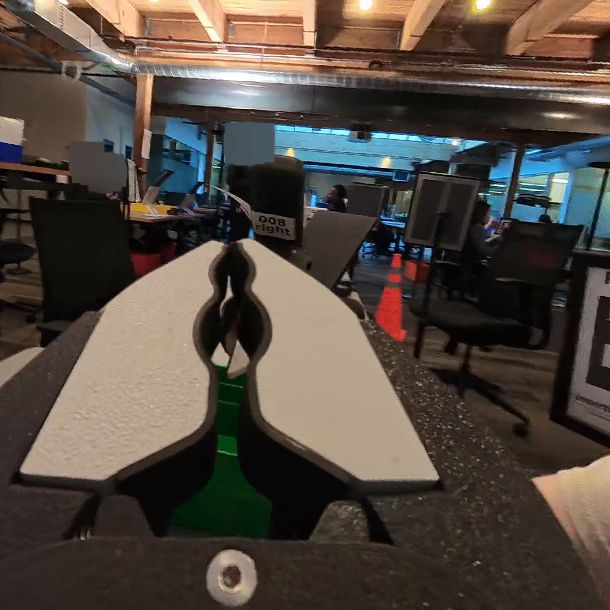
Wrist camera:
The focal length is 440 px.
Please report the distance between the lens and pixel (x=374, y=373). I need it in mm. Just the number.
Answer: 86
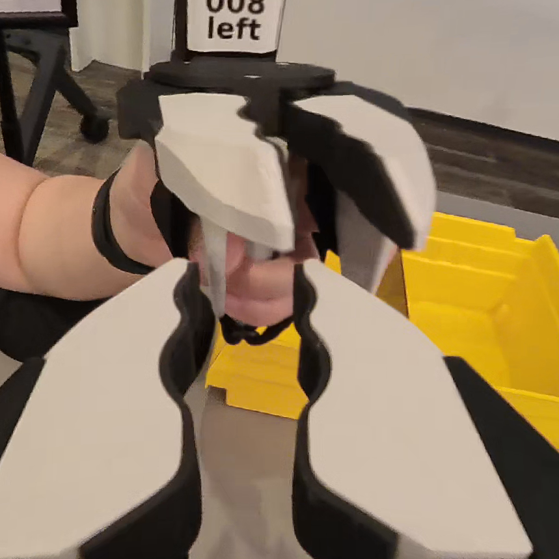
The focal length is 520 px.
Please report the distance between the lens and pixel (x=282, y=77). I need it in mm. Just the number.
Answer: 192
